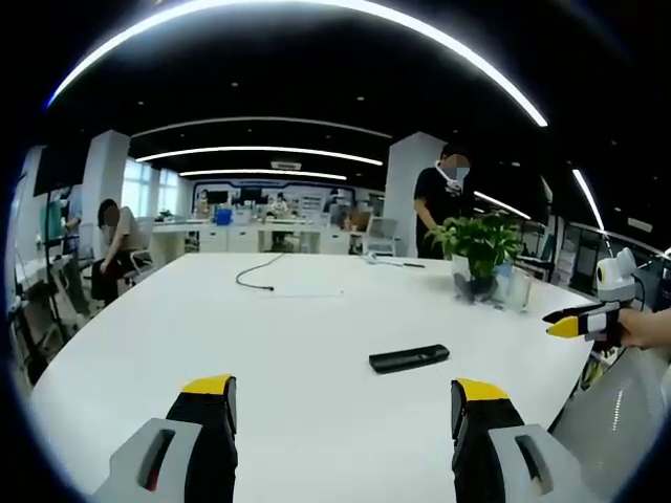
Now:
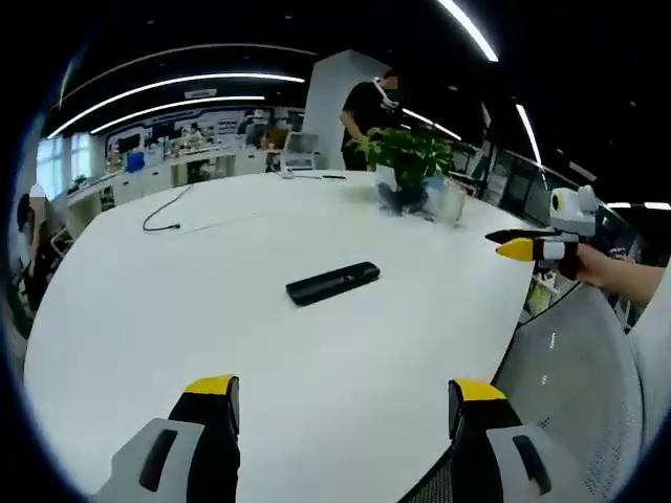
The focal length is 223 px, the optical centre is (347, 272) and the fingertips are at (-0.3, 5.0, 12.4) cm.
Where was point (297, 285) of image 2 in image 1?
[378, 357]
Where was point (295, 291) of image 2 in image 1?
[376, 361]
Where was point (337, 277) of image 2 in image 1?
[413, 355]
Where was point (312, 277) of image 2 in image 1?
[392, 352]
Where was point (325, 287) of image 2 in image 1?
[402, 362]
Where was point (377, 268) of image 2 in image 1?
[448, 350]
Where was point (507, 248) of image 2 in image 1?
[557, 328]
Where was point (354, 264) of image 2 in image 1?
[428, 346]
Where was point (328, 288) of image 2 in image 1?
[405, 363]
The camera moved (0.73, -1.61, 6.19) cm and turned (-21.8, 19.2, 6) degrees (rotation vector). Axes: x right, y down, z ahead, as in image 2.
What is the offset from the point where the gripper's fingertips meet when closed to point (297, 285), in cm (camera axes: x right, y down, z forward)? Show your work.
Match in image 1: (378, 357)
Lens distortion: too large to triangulate
Depth by eye ≈ 30.0 cm
Right of the camera ≈ -6.9 cm
Down from the camera ≈ 1.8 cm
From the fingertips = (right, down, depth) − fingertips = (-6.9, 1.8, 30.0) − (-0.3, 5.0, 12.4) = (-6.6, -3.2, 17.6) cm
Between the fingers? no
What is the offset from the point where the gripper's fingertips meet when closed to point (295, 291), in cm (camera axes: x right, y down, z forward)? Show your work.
Match in image 1: (376, 361)
Lens distortion: too large to triangulate
Depth by eye ≈ 28.8 cm
Right of the camera ≈ -6.9 cm
Down from the camera ≈ 2.5 cm
From the fingertips = (right, down, depth) − fingertips = (-6.9, 2.5, 28.8) − (-0.3, 5.0, 12.4) = (-6.6, -2.5, 16.4) cm
Between the fingers? no
